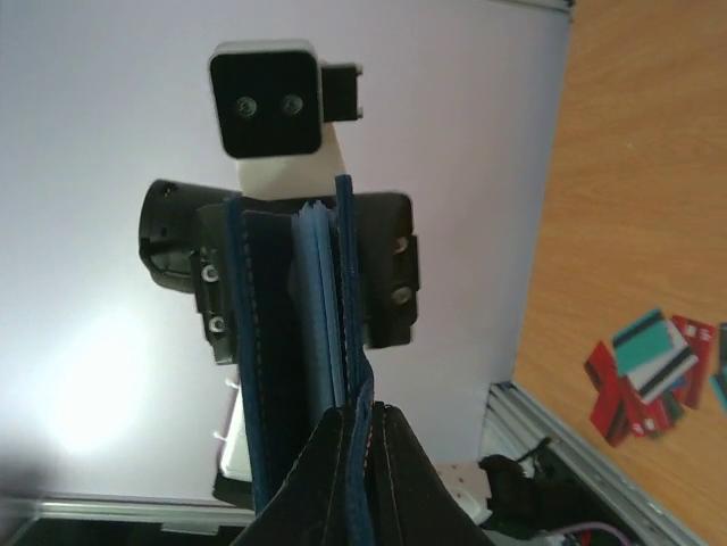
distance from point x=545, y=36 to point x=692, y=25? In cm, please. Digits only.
35.7
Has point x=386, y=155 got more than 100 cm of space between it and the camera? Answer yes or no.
No.
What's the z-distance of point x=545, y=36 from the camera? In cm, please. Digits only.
81.1
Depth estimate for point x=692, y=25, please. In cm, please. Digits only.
49.1
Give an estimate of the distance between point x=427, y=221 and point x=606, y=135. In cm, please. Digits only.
32.1
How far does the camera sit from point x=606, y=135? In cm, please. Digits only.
62.0
